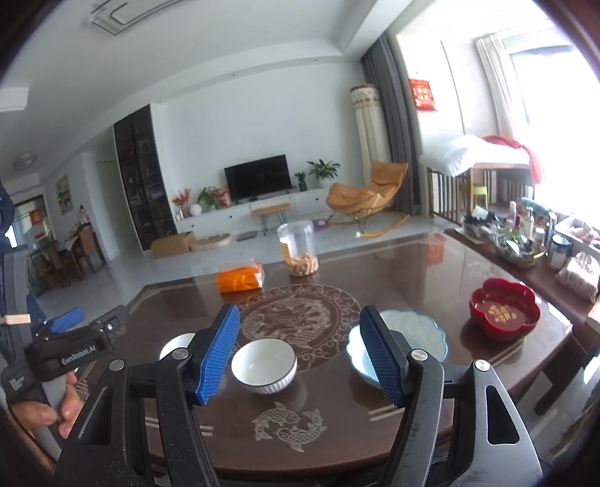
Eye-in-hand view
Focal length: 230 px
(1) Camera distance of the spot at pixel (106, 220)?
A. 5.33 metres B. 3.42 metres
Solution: B
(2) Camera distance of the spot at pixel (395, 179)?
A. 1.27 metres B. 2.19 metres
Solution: B
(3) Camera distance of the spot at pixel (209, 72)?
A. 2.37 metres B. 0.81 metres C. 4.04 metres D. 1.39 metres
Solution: A
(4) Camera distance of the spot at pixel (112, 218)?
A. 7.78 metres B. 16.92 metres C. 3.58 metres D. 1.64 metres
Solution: C
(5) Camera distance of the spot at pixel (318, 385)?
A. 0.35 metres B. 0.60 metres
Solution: A
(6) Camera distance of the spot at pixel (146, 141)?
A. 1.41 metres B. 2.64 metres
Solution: B
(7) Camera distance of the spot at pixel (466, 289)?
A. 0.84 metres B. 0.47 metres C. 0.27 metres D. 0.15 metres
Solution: B
